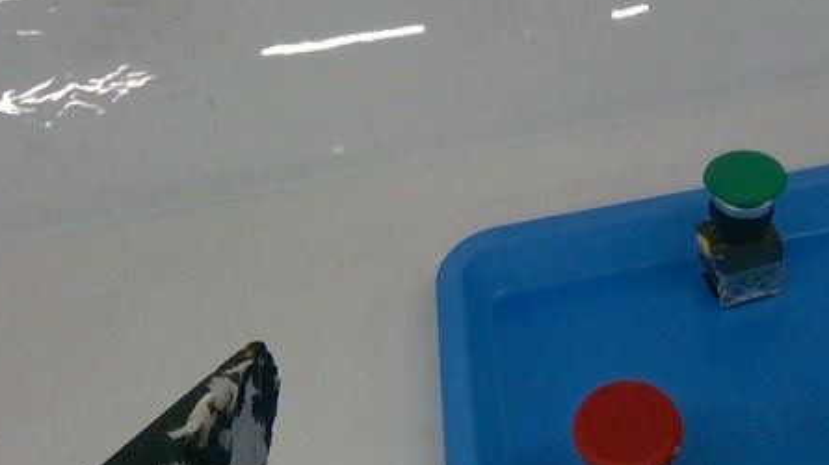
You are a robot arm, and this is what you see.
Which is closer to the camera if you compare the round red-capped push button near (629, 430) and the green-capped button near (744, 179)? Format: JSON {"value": "round red-capped push button"}
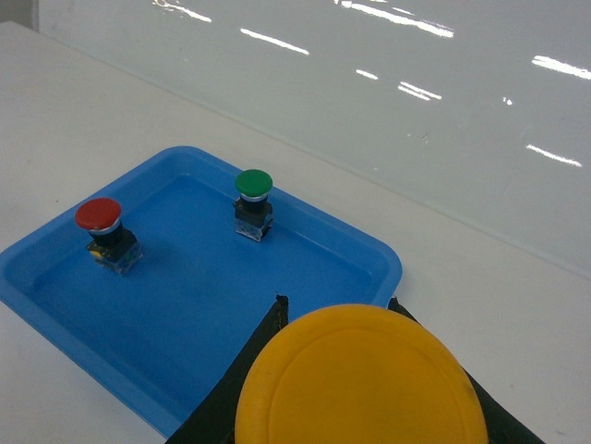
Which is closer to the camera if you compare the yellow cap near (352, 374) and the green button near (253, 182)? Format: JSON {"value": "yellow cap"}
